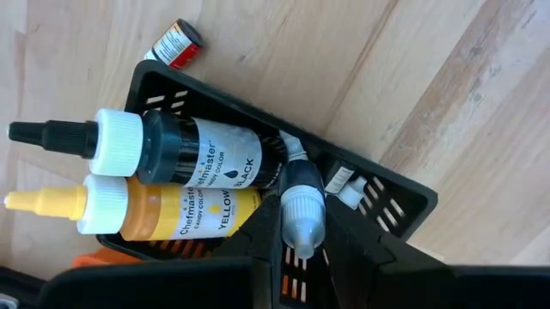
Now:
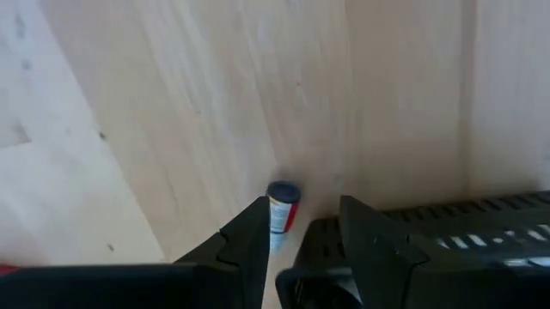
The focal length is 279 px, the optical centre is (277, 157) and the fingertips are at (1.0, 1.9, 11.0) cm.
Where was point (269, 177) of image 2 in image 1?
[185, 17]
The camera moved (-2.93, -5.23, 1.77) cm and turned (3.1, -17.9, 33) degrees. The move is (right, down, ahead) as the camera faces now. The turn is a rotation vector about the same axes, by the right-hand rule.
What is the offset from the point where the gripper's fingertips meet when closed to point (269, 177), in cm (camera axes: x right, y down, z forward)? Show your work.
Match in image 1: (185, 17)
Lens distortion: small
Corrected for the turn = (185, 17) rotated by (-3.1, 17.9, -33) degrees = (222, 87)
Parallax in y = 87 - 177 = -90 px
Pixels from centre = 87 - 157 = -70 px
Depth = (focal length * move down - pixels from centre * move ahead) / parallax = (279 * (-5.23) - (-70) * 1.77) / (-90) = (-1459.17 - (-123.9)) / (-90) = -1335.27 / (-90) = 14.8 cm
Right of the camera = (x - centre x) * depth / focal length = (269 - 277) * 14.8 / 279 = -0.4 cm
Down from the camera = (y - centre y) * depth / focal length = (177 - 157) * 14.8 / 279 = 1.1 cm
From the fingertips = (right, down, depth) - fingertips = (-0.4, 1.1, 14.8) - (1.0, 1.9, 11.0) = (-1.4, -0.8, 3.8) cm
Between the fingers? no
